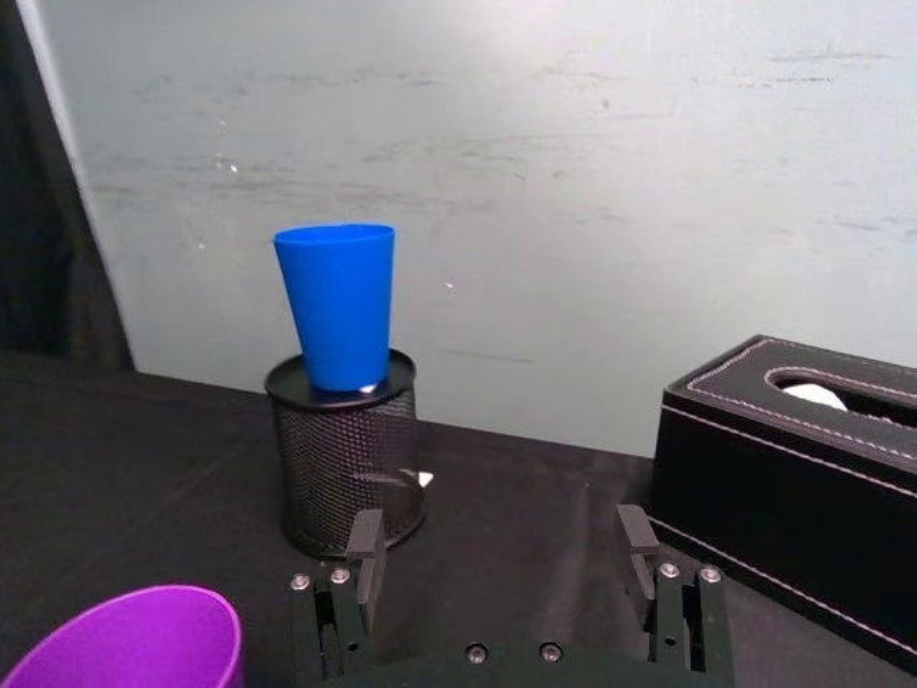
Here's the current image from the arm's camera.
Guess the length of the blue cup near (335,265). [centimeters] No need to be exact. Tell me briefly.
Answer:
Roughly 9 cm.
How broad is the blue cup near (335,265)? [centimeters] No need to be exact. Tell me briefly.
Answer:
Maybe 5 cm.
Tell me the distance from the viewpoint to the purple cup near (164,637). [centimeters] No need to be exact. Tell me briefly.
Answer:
Looks like 19 cm.
